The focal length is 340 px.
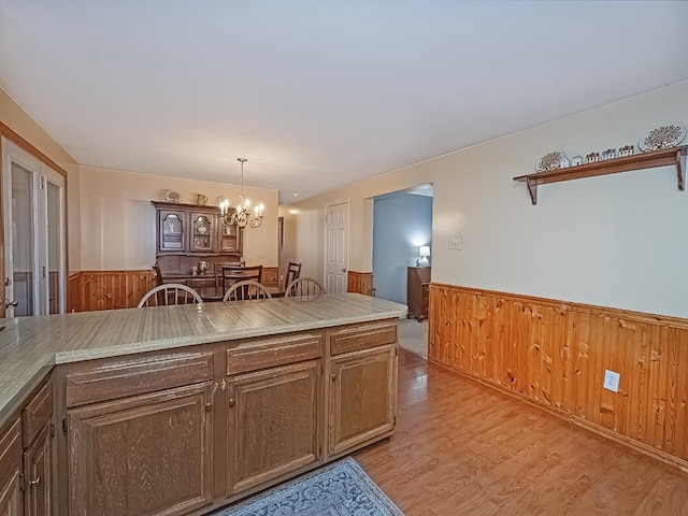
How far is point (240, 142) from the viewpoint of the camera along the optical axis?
11.0 ft

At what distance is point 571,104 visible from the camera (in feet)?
7.98

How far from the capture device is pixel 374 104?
2443mm

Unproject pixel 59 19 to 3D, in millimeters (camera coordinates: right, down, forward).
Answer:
(-1317, -1103, 1556)

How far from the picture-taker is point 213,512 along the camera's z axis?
5.36 feet

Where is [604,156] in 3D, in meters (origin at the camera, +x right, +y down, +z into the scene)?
(1.86, -0.73, 2.40)

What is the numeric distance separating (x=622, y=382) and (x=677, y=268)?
2.80 ft

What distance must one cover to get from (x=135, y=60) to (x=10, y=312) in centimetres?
183

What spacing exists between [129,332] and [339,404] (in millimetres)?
1169

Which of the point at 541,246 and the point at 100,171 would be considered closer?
the point at 541,246

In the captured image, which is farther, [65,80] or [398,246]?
[398,246]

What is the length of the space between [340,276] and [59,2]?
15.5 ft

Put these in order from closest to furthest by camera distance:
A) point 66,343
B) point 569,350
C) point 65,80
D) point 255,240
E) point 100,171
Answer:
1. point 66,343
2. point 65,80
3. point 569,350
4. point 100,171
5. point 255,240

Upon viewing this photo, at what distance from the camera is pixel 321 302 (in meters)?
2.39

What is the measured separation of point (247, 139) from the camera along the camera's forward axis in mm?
3252

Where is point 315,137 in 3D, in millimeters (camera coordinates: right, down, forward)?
(-269, -1143, 3174)

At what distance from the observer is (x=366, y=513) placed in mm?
1669

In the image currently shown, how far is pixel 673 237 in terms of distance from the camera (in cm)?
212

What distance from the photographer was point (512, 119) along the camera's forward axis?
107 inches

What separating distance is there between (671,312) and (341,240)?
4256mm

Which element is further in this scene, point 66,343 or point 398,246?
point 398,246

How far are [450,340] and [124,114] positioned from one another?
3694 millimetres

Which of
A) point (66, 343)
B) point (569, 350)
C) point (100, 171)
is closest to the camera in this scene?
point (66, 343)
